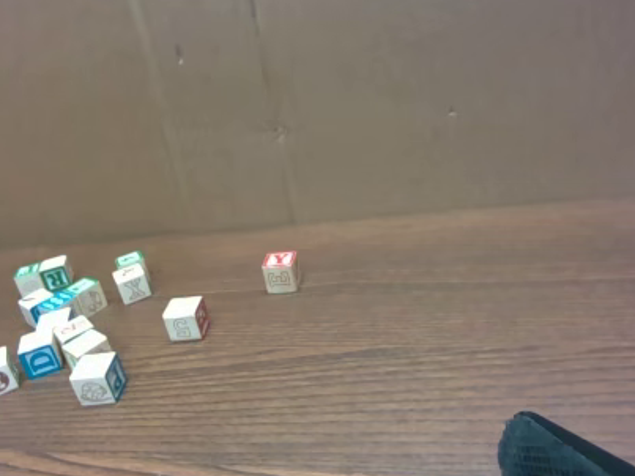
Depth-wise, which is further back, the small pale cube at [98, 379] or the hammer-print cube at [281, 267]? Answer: hammer-print cube
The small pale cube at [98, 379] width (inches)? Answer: 1.6
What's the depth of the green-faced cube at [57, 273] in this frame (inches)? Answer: 24.1
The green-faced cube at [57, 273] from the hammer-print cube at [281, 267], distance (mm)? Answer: 288
